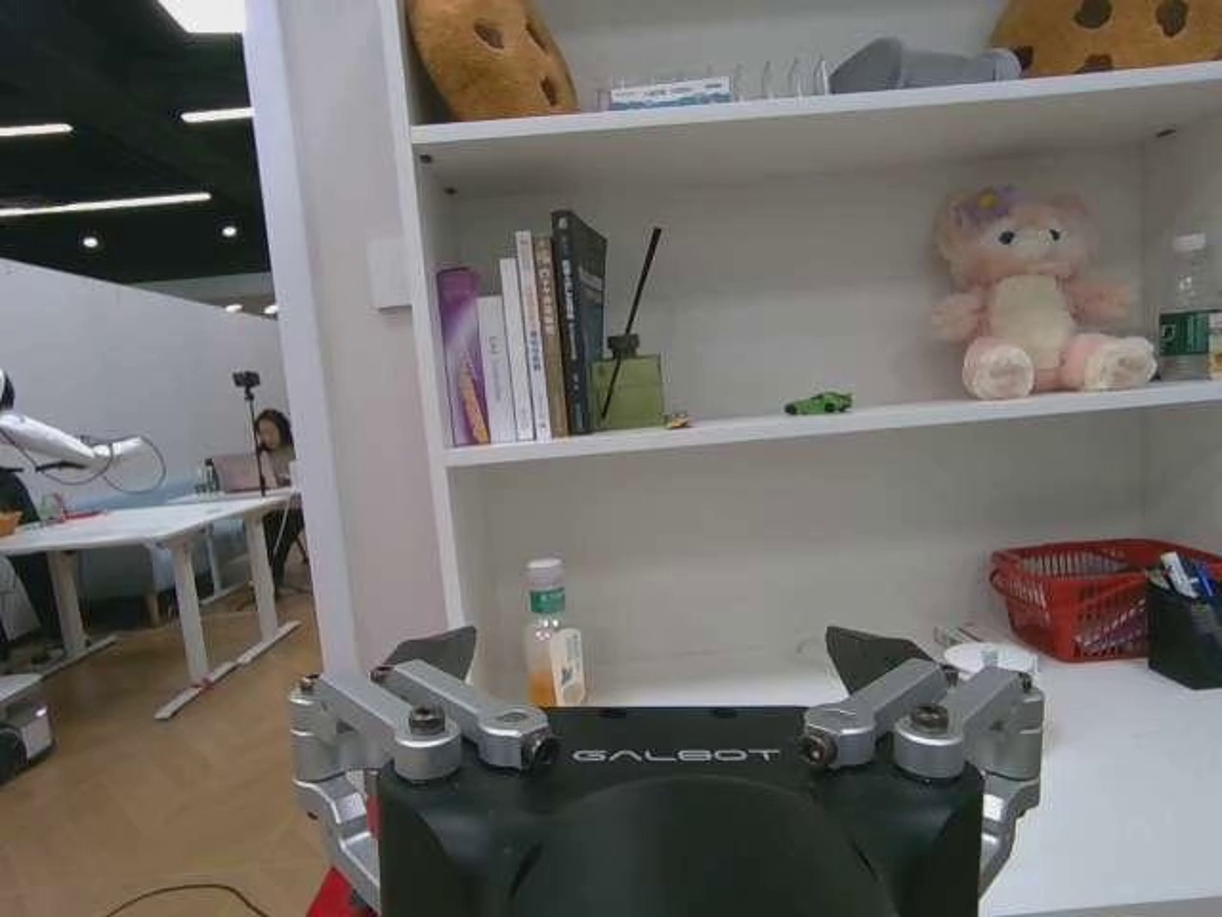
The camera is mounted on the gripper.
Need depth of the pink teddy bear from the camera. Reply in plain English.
By my estimate, the pink teddy bear is 37 inches from the camera.

